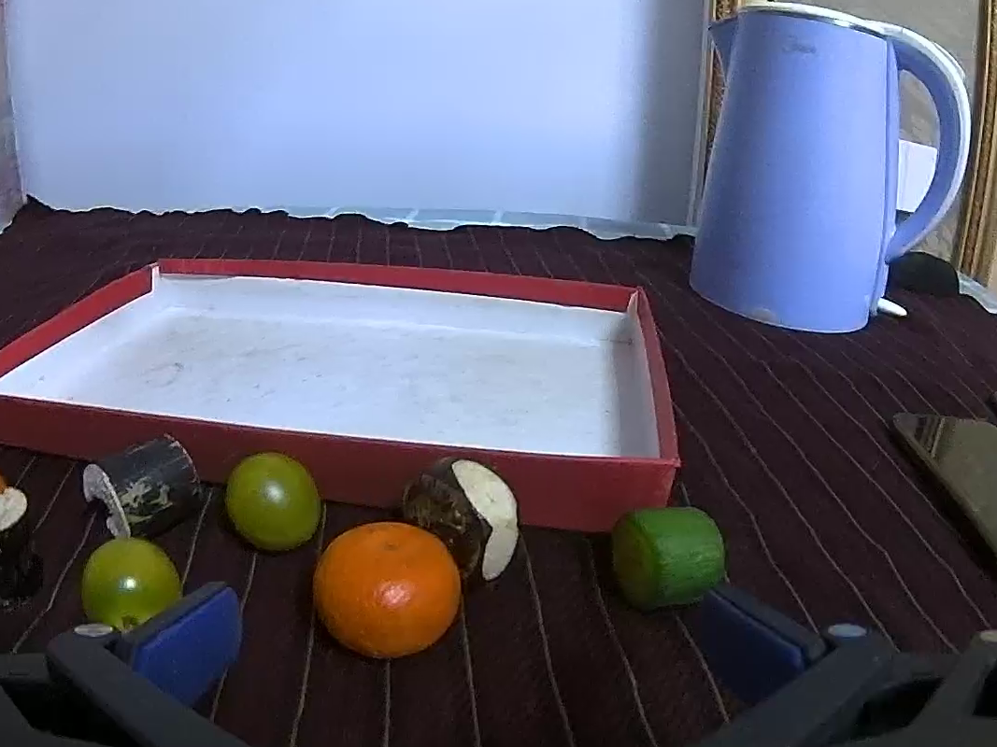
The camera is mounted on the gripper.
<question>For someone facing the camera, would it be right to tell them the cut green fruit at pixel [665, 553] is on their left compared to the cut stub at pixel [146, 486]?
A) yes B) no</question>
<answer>A</answer>
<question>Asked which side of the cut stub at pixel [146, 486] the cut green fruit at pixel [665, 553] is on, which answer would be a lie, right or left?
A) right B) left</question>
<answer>B</answer>
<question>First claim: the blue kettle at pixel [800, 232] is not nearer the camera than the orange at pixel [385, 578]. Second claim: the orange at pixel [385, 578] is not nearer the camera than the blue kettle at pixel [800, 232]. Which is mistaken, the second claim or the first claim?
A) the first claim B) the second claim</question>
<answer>B</answer>
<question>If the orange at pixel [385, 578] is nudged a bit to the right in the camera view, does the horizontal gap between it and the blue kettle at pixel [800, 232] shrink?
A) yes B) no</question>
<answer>A</answer>
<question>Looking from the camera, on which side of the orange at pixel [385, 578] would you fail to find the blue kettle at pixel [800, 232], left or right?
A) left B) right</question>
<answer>A</answer>
